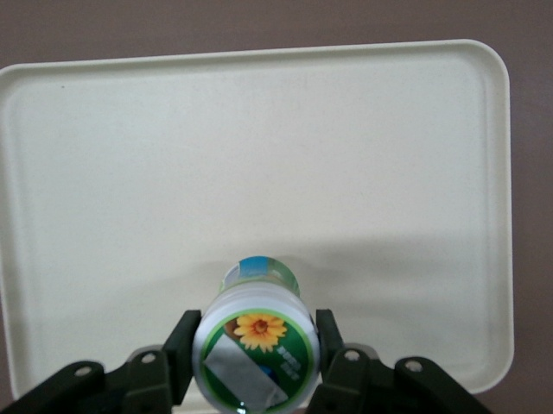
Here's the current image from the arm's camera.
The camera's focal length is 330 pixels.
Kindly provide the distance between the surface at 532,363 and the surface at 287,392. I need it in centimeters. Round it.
Looks like 25 centimeters.

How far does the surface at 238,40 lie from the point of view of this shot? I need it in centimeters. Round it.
I'd say 25 centimeters.

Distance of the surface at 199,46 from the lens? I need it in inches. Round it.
Its depth is about 10 inches.

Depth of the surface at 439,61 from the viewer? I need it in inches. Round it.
It's about 10 inches away.

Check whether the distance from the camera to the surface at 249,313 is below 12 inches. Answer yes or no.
yes

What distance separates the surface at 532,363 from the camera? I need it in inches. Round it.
11 inches or so.

